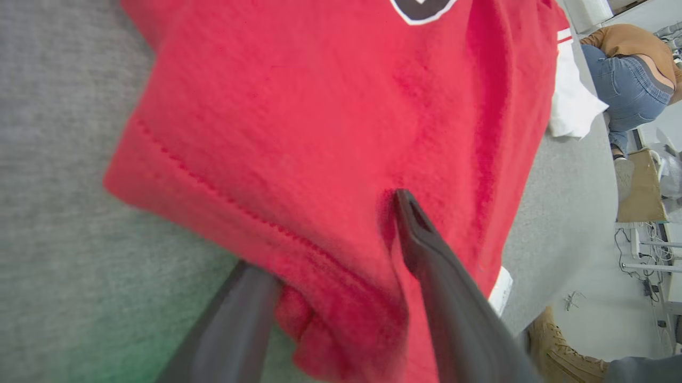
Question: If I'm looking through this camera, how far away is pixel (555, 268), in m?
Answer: Close to 0.208 meters.

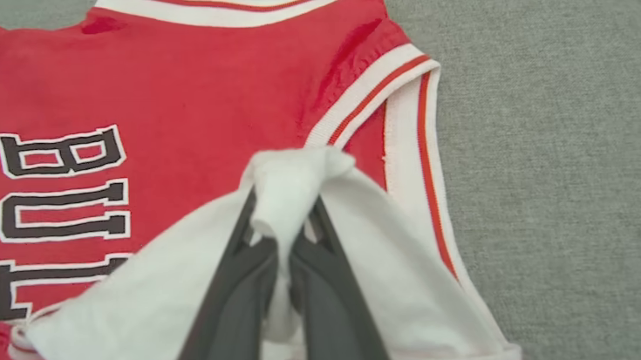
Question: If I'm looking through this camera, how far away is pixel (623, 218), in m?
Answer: Close to 0.177 meters.

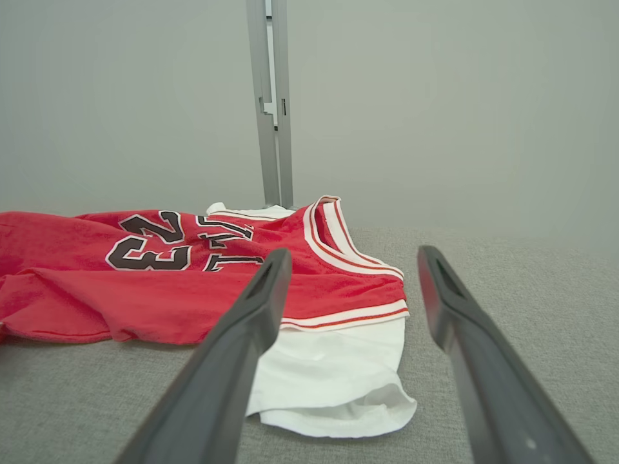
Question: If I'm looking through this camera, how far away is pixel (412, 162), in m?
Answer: Close to 0.737 meters.

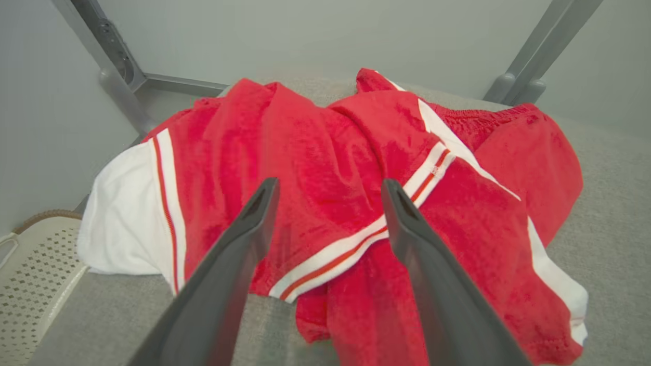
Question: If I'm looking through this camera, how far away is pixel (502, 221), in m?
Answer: Close to 0.150 meters.

